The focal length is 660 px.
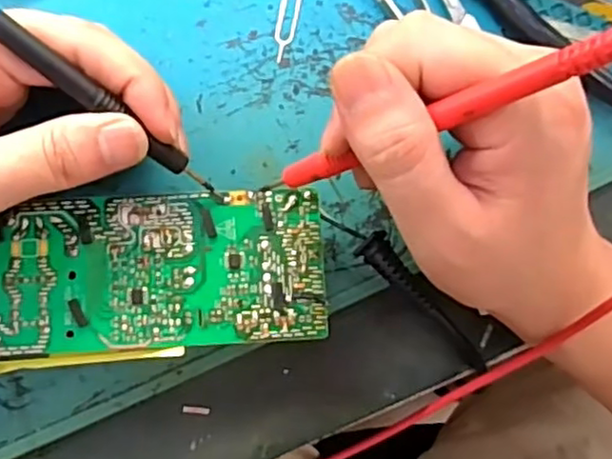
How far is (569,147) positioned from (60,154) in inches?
6.04

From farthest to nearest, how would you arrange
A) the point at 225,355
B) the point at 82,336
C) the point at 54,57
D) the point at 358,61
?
the point at 225,355 > the point at 82,336 > the point at 54,57 > the point at 358,61

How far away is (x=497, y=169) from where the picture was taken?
191mm

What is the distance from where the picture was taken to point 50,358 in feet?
0.83

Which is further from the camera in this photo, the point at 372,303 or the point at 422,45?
the point at 372,303

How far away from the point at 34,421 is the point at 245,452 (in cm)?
8.2

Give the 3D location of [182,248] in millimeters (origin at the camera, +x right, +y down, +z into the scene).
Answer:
(-46, 7, 244)

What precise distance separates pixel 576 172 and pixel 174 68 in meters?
0.16

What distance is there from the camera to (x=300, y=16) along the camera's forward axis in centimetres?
28.3

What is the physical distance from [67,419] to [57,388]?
0.042 ft

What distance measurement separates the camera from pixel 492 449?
53.7 centimetres

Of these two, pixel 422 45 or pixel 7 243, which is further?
pixel 7 243

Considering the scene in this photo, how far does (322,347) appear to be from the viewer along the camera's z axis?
0.27 m

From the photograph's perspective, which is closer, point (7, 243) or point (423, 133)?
point (423, 133)

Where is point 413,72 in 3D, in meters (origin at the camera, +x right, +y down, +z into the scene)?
(0.030, -0.044, 0.188)

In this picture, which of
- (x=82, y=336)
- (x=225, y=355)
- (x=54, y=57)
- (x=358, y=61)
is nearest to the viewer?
(x=358, y=61)

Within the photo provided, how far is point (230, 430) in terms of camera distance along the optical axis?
0.26m

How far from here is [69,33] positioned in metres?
0.21

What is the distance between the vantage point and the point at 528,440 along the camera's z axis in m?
0.53

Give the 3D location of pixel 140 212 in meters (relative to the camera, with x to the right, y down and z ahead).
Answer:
(-0.062, -0.006, 0.245)

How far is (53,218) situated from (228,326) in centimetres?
7.6

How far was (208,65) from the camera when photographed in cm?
27.8
